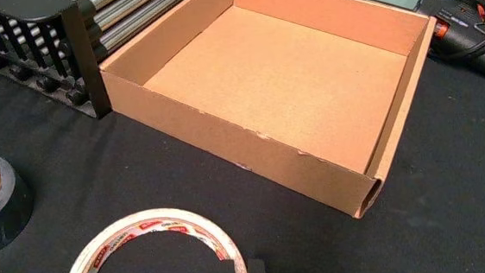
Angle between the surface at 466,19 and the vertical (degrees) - 60°
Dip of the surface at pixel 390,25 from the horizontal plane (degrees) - 87°
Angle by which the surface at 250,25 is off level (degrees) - 1°
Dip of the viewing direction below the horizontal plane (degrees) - 47°
